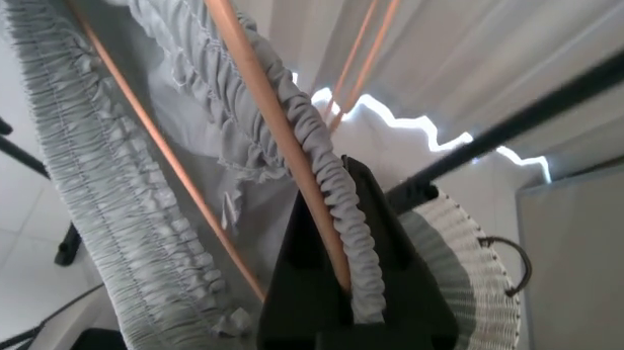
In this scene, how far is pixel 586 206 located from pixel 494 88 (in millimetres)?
559

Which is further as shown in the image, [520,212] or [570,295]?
[520,212]

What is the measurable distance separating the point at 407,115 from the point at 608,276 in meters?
0.854

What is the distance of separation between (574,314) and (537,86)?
783 millimetres

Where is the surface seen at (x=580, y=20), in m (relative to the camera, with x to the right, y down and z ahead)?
(0.658, -0.378, 0.802)

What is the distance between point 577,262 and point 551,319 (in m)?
0.226

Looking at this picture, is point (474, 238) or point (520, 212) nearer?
point (474, 238)

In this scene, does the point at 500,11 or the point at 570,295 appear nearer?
the point at 500,11

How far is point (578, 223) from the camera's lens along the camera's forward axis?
3.865 feet

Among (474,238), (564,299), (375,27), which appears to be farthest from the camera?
(564,299)

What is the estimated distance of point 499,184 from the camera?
1421 mm

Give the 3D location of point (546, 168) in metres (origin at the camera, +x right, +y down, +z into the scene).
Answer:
(1.049, -0.030, 1.468)

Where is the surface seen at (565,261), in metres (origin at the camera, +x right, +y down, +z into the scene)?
(0.918, 0.314, 1.183)

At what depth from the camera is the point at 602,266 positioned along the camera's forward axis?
3.538 feet

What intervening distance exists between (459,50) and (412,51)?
135 mm

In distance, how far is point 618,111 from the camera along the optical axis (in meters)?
1.056

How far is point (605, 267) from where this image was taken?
3.516ft

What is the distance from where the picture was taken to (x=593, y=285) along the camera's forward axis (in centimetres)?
108.8

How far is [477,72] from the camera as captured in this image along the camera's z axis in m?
1.044

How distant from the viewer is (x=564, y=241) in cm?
120.5

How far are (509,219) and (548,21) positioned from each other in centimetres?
83.4

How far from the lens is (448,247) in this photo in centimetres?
92.3

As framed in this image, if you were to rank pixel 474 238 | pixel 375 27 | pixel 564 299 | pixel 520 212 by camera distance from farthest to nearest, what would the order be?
pixel 520 212
pixel 564 299
pixel 375 27
pixel 474 238
